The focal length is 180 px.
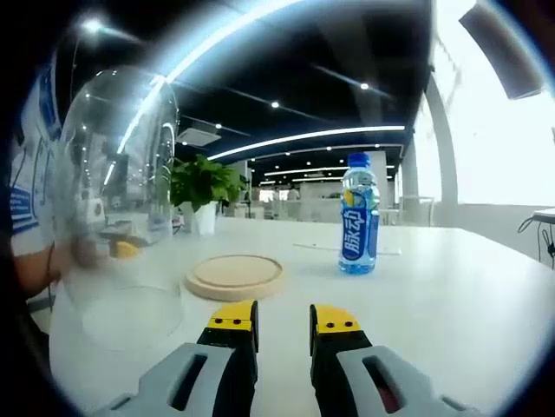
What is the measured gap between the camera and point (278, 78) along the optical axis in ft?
7.706

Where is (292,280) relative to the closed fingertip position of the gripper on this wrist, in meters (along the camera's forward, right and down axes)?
(0.151, 0.001, 0.050)

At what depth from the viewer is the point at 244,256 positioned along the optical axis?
13.71 inches

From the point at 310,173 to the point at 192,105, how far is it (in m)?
3.447

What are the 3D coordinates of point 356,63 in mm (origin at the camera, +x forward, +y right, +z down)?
(1882, 1063, -2219)

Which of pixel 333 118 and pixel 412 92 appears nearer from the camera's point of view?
pixel 412 92

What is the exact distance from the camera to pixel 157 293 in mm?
194

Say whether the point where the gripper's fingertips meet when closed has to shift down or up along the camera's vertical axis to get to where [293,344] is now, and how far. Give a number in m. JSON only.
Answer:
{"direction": "down", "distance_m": 0.058}

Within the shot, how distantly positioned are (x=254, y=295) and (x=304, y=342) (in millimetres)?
100

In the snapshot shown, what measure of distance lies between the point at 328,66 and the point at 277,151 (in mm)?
3058

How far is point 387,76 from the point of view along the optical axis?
78.81 inches

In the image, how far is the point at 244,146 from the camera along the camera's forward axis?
179.91 inches

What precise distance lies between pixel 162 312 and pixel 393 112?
13.949ft

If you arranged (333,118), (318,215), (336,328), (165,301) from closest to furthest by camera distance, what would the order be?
(336,328) < (165,301) < (318,215) < (333,118)

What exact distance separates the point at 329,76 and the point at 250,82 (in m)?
1.274

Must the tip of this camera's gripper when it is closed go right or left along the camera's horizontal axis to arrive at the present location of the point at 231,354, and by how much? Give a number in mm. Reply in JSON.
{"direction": "left", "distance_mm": 32}

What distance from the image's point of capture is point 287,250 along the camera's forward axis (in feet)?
1.518

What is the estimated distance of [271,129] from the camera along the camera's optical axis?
395.0 cm

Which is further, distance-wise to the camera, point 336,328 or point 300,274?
point 300,274

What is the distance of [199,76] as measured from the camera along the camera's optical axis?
2.034 m

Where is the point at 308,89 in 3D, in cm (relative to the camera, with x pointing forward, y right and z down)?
(263.0, 40.1, -213.4)

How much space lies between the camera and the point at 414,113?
271.7 centimetres

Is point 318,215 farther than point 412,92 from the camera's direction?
No

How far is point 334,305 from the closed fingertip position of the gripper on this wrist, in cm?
9.9

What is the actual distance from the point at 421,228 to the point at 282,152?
461.3 centimetres

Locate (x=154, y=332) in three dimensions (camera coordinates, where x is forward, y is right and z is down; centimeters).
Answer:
(11.6, -12.7, 11.5)

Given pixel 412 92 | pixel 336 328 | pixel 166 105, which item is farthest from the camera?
pixel 412 92
